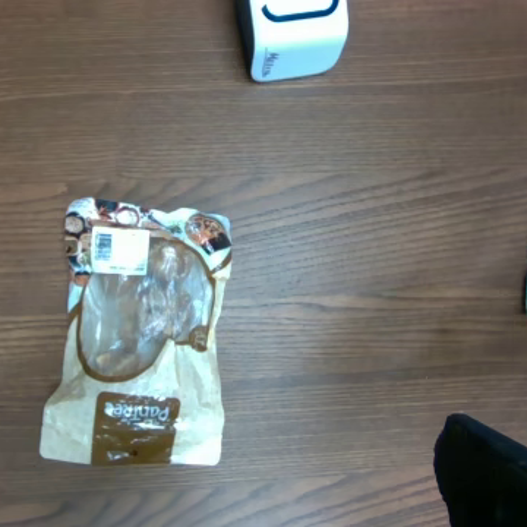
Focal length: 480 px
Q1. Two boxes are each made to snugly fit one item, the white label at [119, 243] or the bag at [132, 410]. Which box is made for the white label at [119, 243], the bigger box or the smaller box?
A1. The smaller box.

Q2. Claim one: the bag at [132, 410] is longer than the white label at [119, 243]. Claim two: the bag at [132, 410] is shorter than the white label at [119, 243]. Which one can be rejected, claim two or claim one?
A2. Claim two.

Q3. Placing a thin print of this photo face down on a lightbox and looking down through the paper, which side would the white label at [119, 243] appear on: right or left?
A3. Right.

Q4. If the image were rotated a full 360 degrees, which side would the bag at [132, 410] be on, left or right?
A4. Left.

